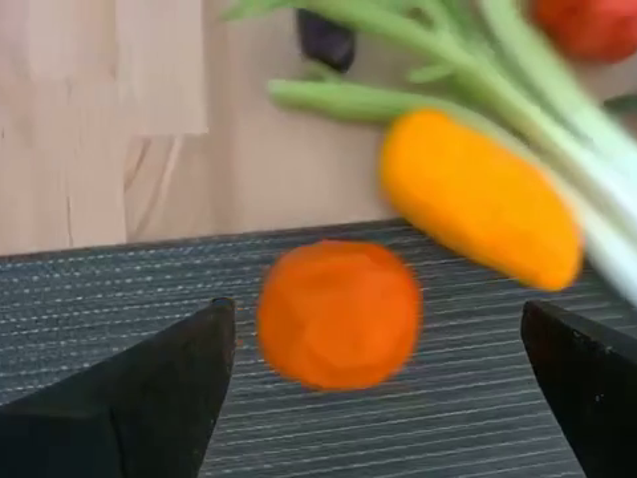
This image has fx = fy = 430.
Q: To wedge a folded napkin into the gap between the yellow fruit near x=482, y=199 and the orange citrus near x=339, y=312, which side of the yellow fruit near x=482, y=199 should it go against, from the camera's view: right or left?
A: left B: right
A: A
Q: An arrow drawn on the photo from the orange citrus near x=339, y=312 to the yellow fruit near x=482, y=199 points which way horizontally, right or left?
A: left B: right
A: B
